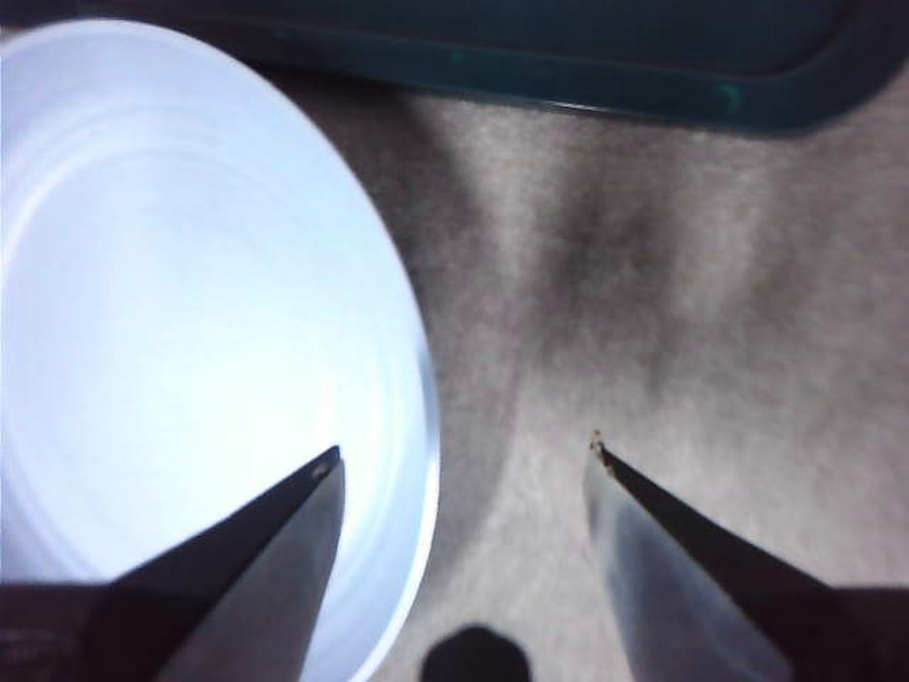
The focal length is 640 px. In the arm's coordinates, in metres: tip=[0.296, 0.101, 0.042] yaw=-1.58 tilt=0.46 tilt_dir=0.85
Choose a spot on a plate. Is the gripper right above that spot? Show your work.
Plate: at (213, 326)
Spot straight below the gripper: (508, 431)
Gap right in the picture ≈ -0.088 m
Gap up in the picture ≈ 0.024 m
Picture right, in the arm's axes = (cos(yaw), sin(yaw)) = (cos(-1.58), sin(-1.58)) = (-0.009, -1.000)
Picture up, in the arm's axes = (-sin(yaw), cos(yaw)) = (1.000, -0.009)
Move = gap right × picture right + gap up × picture up = -0.088 × (-0.009, -1.000) + 0.024 × (1.000, -0.009) = (0.025, 0.088) m
Target = tip + move = (0.296, 0.101) + (0.025, 0.088) = (0.321, 0.189) m
Distance to move = √(0.025² + 0.088²) = 0.091 m
Lined up (within 0.02 m)? 0.091 ≥ 0.02, so no
